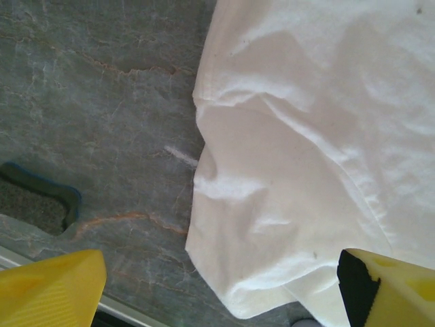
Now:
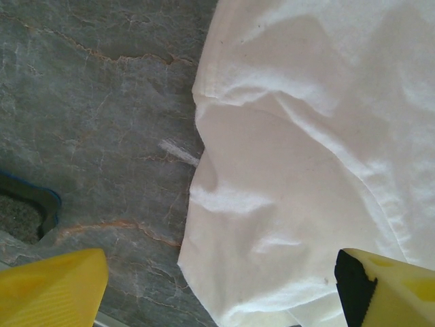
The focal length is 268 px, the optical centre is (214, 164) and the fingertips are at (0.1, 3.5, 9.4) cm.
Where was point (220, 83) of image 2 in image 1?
[215, 88]
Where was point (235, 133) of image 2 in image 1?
[230, 129]
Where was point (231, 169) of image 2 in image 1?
[228, 160]
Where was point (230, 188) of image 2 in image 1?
[228, 176]
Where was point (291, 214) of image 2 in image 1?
[281, 196]
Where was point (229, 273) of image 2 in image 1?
[231, 253]
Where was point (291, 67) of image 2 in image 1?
[273, 72]
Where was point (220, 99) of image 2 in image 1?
[216, 101]
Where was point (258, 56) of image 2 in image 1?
[245, 65]
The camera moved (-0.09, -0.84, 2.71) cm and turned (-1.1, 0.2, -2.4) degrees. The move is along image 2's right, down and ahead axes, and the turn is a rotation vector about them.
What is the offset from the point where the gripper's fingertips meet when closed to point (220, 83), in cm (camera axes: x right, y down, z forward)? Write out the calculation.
Same point in image 1: (215, 88)
Lens distortion: small
With the camera's turn undone = (215, 88) rotated by (1.1, -0.2, 2.4) degrees = (217, 83)
Shift in x = 217 - 220 = -3 px, too small to triangulate
Depth by eye ≈ 12.3 cm
Right of the camera = (x - centre x) · depth / focal length = (220 - 214) · 12.3 / 268 = 0.3 cm
Down from the camera = (y - centre y) · depth / focal length = (83 - 164) · 12.3 / 268 = -3.7 cm
From the fingertips = (right, down, depth) - fingertips = (0.3, -3.7, 12.3) - (0.1, 3.5, 9.4) = (0.2, -7.2, 2.9) cm
Between the fingers? no
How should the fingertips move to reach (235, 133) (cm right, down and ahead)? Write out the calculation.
Same point in image 1: (230, 129)
Lens distortion: small
With the camera's turn undone = (230, 129) rotated by (1.1, -0.2, 2.4) degrees = (231, 124)
Shift in y = 124 - 133 = -9 px, too small to triangulate
Depth by eye ≈ 14.1 cm
Right of the camera = (x - centre x) · depth / focal length = (235 - 214) · 14.1 / 268 = 1.1 cm
Down from the camera = (y - centre y) · depth / focal length = (133 - 164) · 14.1 / 268 = -1.6 cm
From the fingertips = (right, down, depth) - fingertips = (1.1, -1.6, 14.1) - (0.1, 3.5, 9.4) = (1.0, -5.1, 4.7) cm
Between the fingers? no
